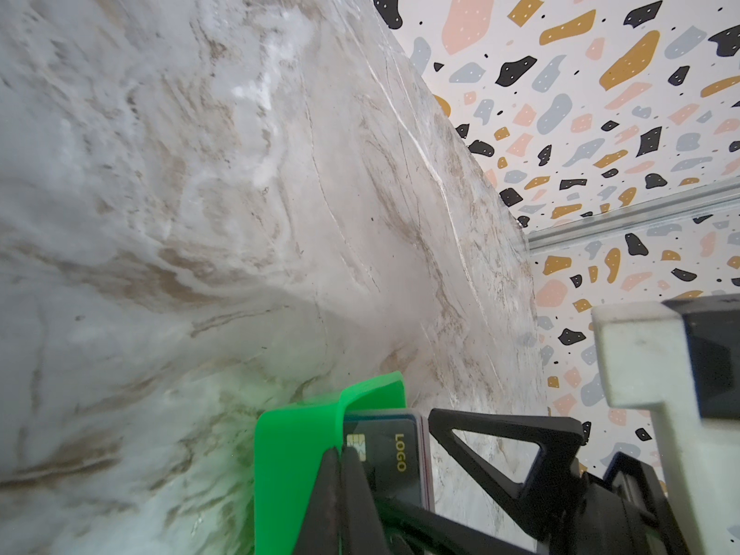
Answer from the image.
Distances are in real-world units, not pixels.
Distance from point (451, 285) to point (532, 169)?
Answer:
340 mm
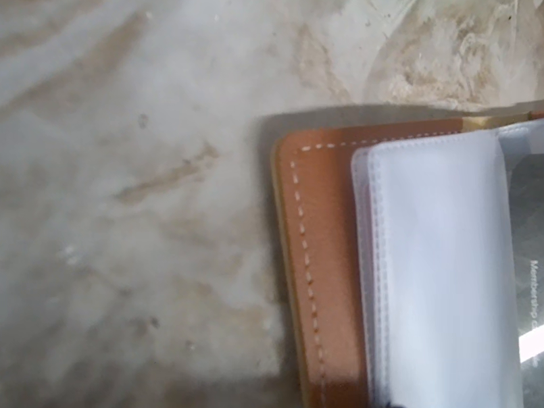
Distance from point (334, 264) to point (339, 388)?
Answer:
23 mm
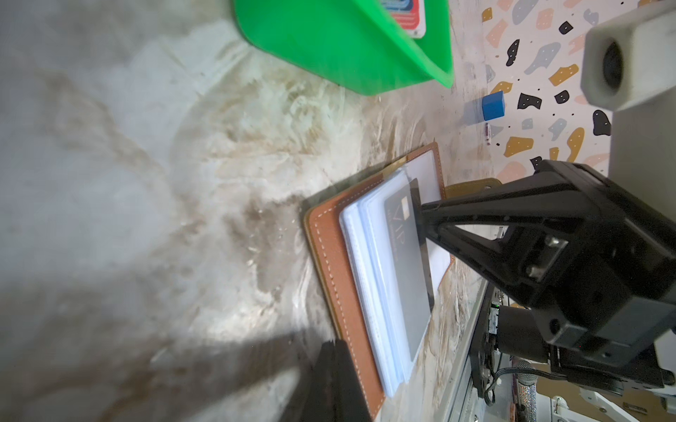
Distance from point (274, 48) to point (303, 403)?
Answer:
117 mm
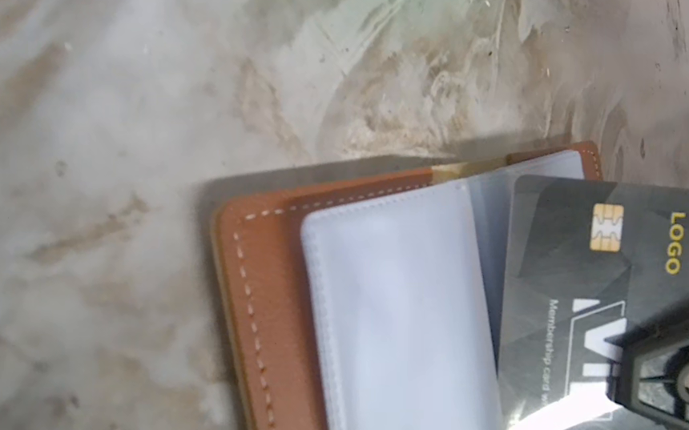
Distance from point (494, 110) to point (283, 28)?
Answer:
81 mm
